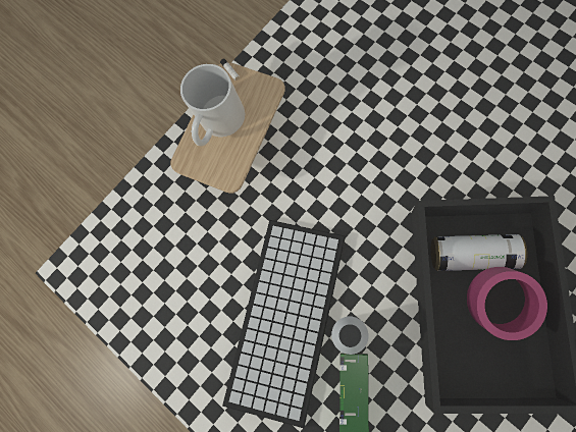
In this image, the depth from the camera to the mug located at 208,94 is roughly 31.3 inches.
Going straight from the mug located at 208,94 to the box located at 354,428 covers 22.2 inches.
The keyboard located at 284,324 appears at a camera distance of 30.3 inches.
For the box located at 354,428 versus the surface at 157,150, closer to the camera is the box located at 354,428.
